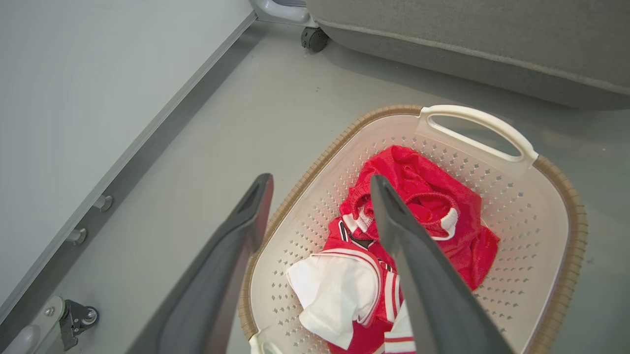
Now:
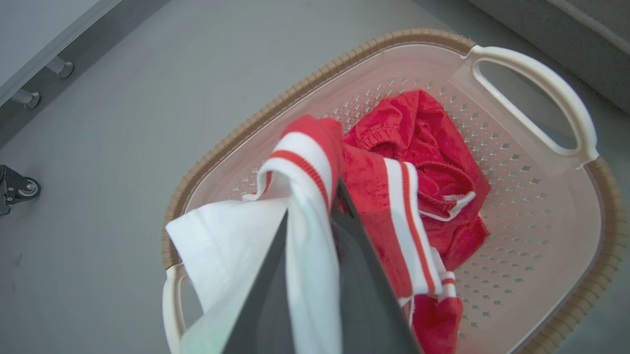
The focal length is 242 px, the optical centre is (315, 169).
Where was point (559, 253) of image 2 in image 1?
[550, 235]
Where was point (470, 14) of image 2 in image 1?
[417, 73]
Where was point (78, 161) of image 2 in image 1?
[129, 277]
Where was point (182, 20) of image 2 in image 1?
[197, 138]
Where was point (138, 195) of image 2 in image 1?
hidden
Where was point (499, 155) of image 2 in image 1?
[475, 174]
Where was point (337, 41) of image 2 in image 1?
[323, 121]
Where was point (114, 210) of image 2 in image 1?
hidden
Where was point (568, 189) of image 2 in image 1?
[532, 184]
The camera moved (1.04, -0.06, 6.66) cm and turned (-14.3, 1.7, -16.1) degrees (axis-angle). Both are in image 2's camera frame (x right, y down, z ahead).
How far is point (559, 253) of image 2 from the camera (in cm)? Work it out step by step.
Same point in image 1: (550, 235)
Lens distortion: too large to triangulate
Depth ~ 17.8 cm
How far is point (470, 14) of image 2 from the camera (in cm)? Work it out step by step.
Same point in image 1: (417, 73)
Lens distortion: too large to triangulate
Depth ~ 36.5 cm
